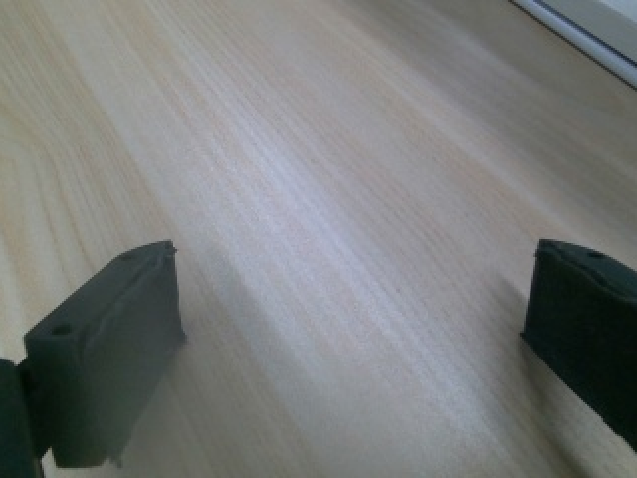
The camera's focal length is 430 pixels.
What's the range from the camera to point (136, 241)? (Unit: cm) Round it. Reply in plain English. Relative to the camera, point (136, 241) sits at a depth of 11cm.
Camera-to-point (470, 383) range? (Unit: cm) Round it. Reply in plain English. Point (470, 383) has a depth from the camera of 10cm.
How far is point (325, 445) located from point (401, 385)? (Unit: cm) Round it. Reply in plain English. Measured in 3D, the distance from point (325, 445) to point (401, 385) is 2cm.
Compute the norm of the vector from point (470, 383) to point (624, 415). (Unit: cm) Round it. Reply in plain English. The actual distance between point (470, 383) and point (624, 415) is close to 4cm.
